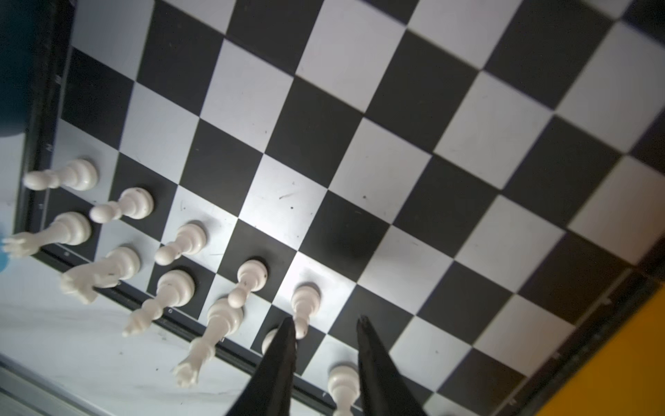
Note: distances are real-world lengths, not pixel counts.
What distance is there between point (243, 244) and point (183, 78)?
0.269 ft

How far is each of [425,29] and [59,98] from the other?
183 mm

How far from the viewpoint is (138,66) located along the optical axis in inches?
4.43

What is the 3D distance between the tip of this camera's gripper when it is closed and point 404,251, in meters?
0.05

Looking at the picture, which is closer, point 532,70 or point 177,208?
point 532,70

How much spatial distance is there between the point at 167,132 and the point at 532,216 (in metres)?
0.18

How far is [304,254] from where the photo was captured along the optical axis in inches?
4.87

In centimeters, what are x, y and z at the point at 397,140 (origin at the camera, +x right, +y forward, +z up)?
(3.4, 10.7, 2.4)

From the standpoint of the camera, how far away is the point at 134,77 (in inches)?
4.49

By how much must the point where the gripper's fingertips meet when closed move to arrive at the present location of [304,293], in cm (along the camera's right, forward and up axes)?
(-0.9, 2.9, 0.3)

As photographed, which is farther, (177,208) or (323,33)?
(177,208)

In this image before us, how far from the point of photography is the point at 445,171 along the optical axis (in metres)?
0.11

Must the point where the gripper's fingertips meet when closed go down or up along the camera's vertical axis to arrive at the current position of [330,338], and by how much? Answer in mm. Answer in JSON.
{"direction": "down", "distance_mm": 26}

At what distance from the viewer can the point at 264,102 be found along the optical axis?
0.11 meters

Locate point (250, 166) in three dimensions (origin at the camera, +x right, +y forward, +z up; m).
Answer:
(-0.036, 0.117, 0.014)

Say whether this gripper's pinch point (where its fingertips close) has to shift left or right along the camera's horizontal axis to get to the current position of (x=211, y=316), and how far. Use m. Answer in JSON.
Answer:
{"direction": "left", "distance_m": 0.060}

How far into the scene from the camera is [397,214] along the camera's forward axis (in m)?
0.11

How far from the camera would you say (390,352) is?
131mm

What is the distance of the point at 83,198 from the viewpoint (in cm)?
13.1

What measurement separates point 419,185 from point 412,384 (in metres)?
0.11

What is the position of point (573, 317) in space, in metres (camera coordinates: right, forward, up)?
(0.126, 0.117, -0.057)

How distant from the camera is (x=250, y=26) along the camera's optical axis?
10.3 cm

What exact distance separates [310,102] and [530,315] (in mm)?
149

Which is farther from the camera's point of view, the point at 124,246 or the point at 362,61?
the point at 124,246

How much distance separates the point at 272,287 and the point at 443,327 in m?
0.10
